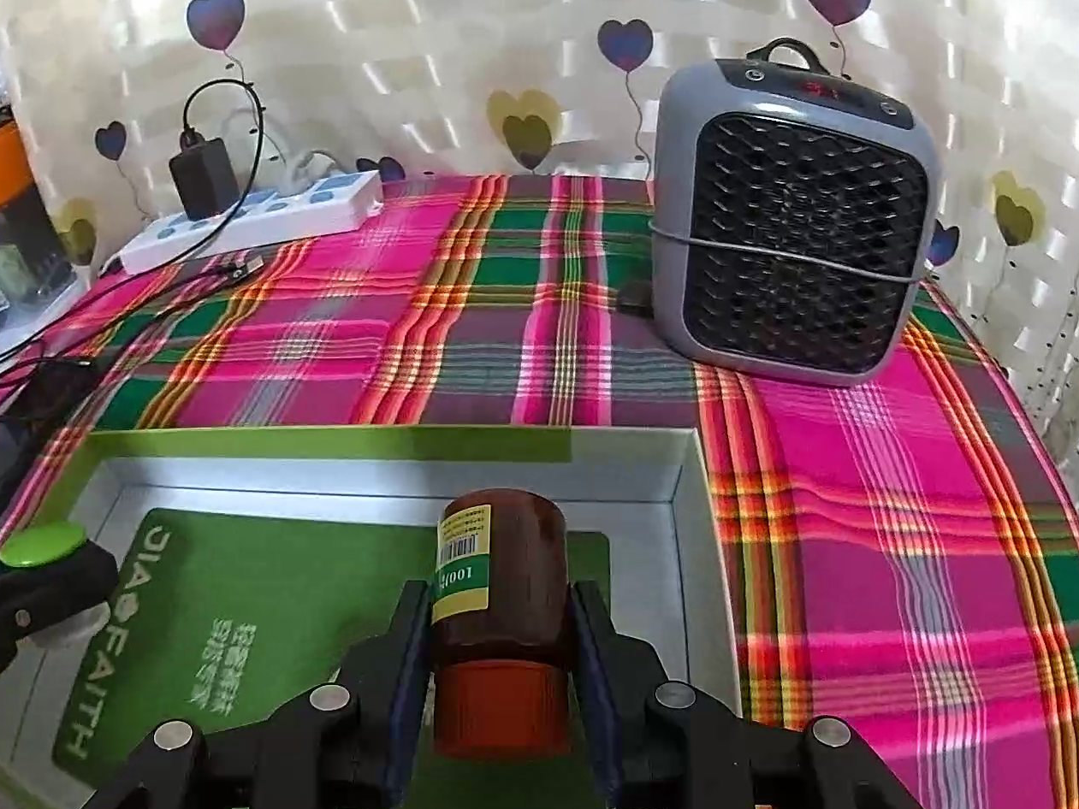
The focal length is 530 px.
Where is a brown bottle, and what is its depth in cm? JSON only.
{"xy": [500, 633], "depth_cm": 9.3}
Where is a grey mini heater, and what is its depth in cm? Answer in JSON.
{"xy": [796, 181], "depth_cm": 14.1}
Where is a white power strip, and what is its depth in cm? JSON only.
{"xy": [334, 204], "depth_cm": 33.6}
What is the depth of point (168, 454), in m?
0.18
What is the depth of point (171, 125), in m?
0.38
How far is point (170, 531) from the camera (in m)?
0.18
